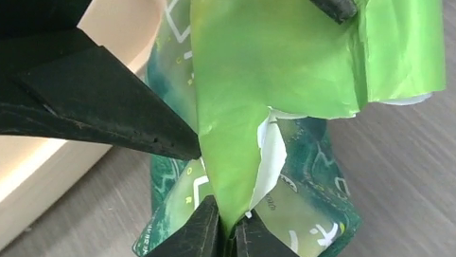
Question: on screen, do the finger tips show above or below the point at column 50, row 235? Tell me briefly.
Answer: The finger tips appear above the point at column 50, row 235 in the 2D image.

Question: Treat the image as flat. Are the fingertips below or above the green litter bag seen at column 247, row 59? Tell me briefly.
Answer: The fingertips appear below the green litter bag seen at column 247, row 59 in the image.

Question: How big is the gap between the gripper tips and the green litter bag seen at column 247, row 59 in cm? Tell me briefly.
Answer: 5.9cm away.

